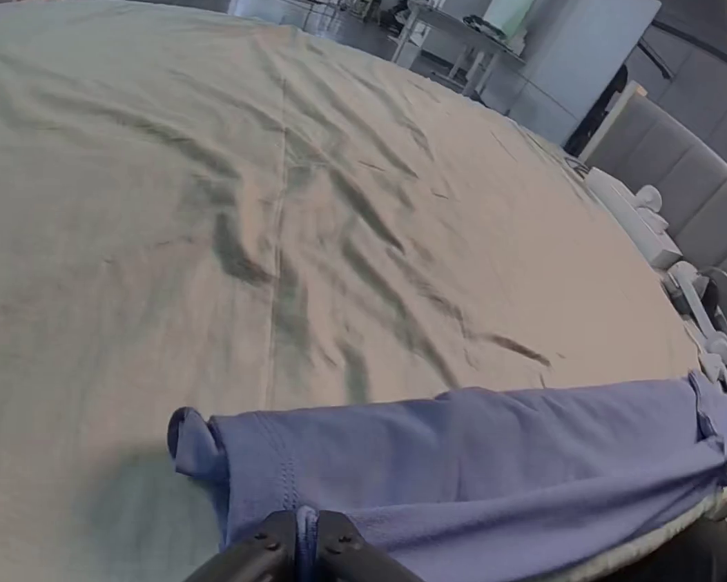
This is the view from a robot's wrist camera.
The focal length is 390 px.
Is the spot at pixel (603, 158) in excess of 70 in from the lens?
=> no
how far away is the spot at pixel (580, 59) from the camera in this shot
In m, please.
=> 2.677 m, roughly.
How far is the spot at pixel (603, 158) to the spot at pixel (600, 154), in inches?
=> I'd say 0.9 in.
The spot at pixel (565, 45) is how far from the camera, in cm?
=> I'd say 287.6 cm.
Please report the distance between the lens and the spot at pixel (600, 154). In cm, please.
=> Depth: 122.1 cm.
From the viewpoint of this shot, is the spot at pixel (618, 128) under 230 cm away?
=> yes
